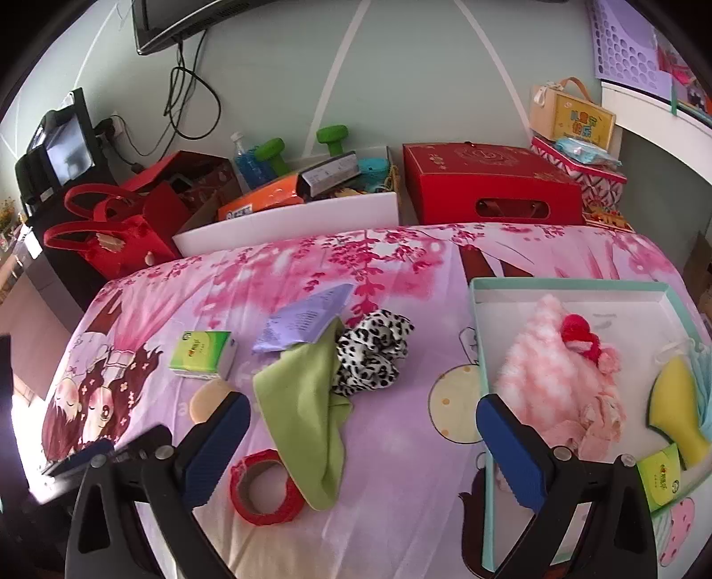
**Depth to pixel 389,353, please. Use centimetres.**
~18.1 centimetres

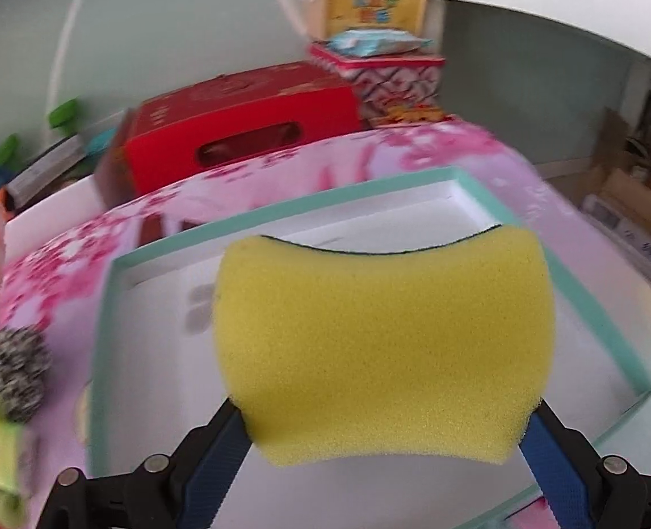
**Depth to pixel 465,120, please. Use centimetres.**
~87.7 centimetres

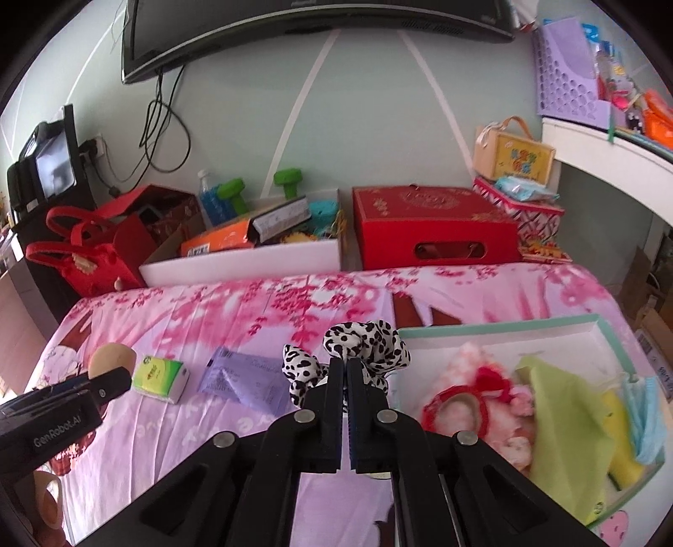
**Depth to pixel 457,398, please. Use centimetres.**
~17.7 centimetres

